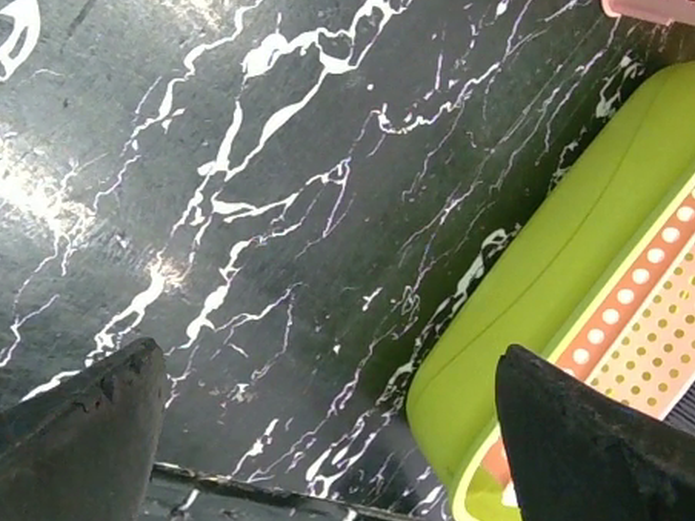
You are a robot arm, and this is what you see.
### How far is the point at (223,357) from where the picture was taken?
Its depth is about 32.5 centimetres.

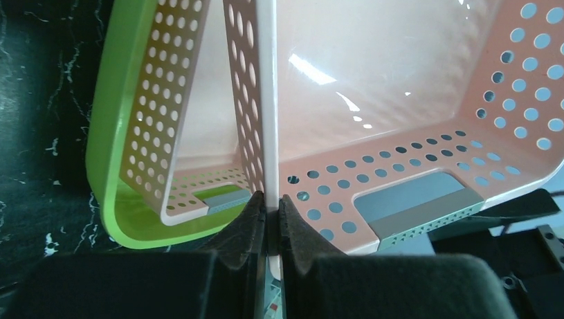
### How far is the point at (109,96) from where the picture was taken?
Its depth is about 21.8 centimetres.

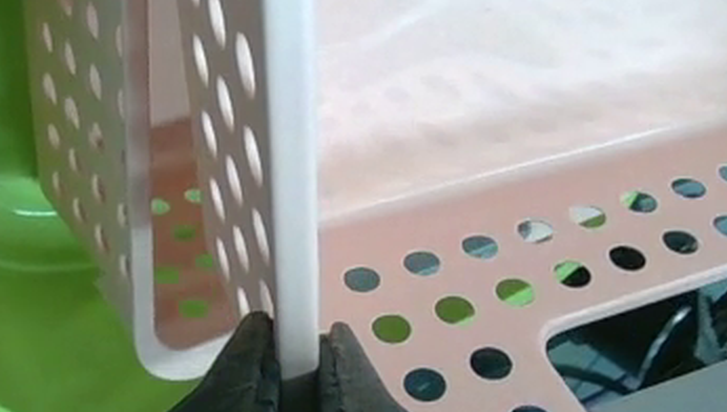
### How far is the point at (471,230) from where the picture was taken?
Its depth is about 21.4 centimetres.

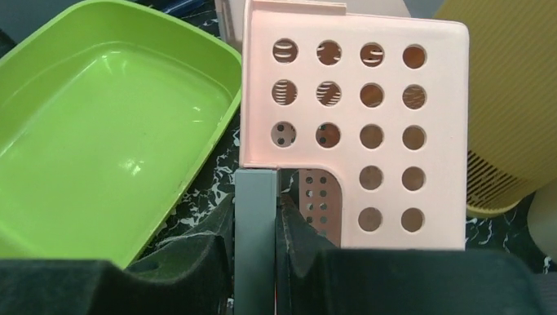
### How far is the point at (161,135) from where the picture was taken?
Its depth is about 48.5 centimetres.

